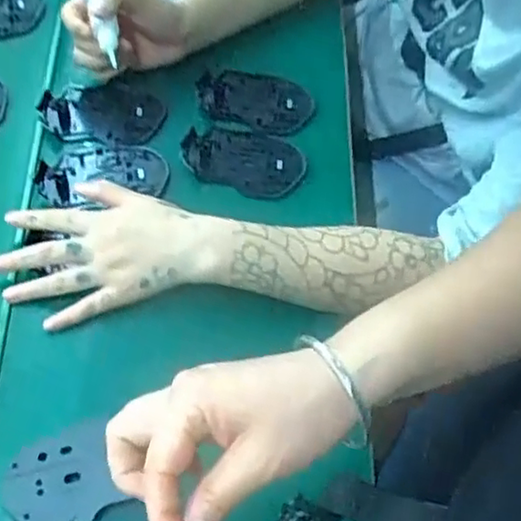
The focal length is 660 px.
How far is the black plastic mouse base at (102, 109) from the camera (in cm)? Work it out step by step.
Edges: (37, 107), (166, 116)
Actual span: about 12.6 cm
Span in the image = sqrt((166 - 37)^2 + (116 - 107)^2) = 129 px
Distance from the camera = focal length * actual span / span in the image = 660 * 12.6 / 129 = 64.5 cm
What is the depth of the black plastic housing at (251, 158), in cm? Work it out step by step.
Edges: (180, 147), (305, 174)
Actual span: about 12.3 cm
Span in the image = sqrt((305 - 180)^2 + (174 - 147)^2) = 128 px
Distance from the camera = focal length * actual span / span in the image = 660 * 12.3 / 128 = 63.4 cm
